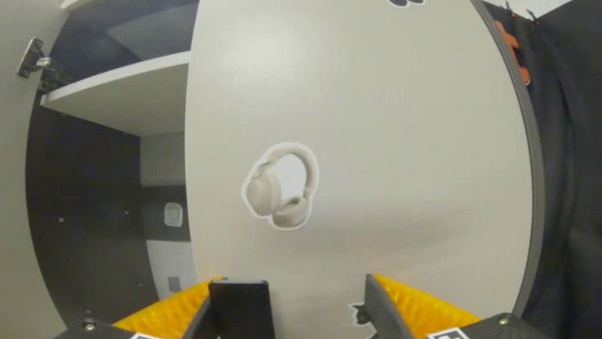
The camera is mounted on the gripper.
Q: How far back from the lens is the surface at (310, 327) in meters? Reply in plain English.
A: In camera coordinates, the surface at (310, 327) has a depth of 0.132 m.
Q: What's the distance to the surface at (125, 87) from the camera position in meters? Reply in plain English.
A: The distance between the lens and the surface at (125, 87) is 0.210 m.
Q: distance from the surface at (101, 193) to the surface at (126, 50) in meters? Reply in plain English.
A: The real-world distance between the surface at (101, 193) and the surface at (126, 50) is approximately 0.284 m.
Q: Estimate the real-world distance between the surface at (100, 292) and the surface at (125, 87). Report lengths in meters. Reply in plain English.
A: The 3D distance between the surface at (100, 292) and the surface at (125, 87) comes to 0.317 m.
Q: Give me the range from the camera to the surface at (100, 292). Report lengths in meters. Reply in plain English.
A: The surface at (100, 292) lies at roughly 0.251 m from the camera.
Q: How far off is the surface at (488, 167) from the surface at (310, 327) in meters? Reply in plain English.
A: The surface at (310, 327) and the surface at (488, 167) sit about 0.164 m from each other.
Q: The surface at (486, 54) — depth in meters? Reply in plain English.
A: The camera is separated from the surface at (486, 54) by 0.153 m.
